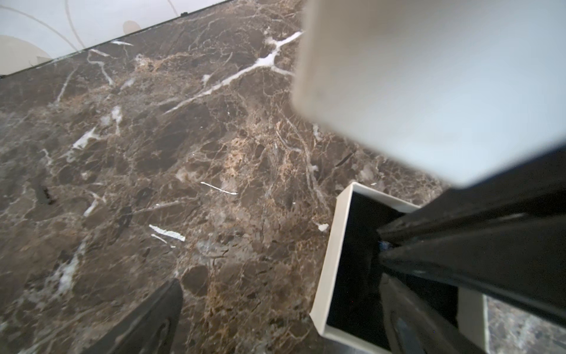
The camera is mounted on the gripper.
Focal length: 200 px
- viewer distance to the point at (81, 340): 11.0 cm
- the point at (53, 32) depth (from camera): 19.5 cm
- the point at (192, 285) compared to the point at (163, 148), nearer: The point at (192, 285)
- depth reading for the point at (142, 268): 12.3 cm
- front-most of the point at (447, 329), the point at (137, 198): The point at (447, 329)
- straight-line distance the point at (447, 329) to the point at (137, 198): 17.4 cm
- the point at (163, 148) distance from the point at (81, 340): 11.5 cm
